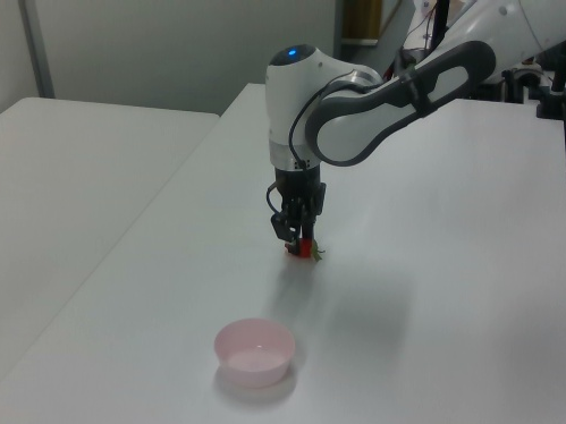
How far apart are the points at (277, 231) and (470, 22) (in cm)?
44.4
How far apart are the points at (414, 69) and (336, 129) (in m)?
0.124
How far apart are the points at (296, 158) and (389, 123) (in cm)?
18.8
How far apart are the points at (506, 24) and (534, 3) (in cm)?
3.7
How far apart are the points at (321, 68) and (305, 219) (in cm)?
30.3
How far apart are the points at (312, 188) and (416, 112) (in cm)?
25.2
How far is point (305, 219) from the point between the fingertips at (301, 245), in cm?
4.8
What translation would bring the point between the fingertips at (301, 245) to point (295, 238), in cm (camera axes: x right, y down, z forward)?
-1.7, -1.0, -5.2
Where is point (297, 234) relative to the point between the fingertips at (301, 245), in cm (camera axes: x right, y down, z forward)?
-1.3, -1.8, -5.1
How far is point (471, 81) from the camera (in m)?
0.882
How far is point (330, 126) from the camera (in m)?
0.942
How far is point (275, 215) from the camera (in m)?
1.151
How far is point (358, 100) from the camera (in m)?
0.930
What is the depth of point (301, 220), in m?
1.176
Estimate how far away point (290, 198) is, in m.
1.143
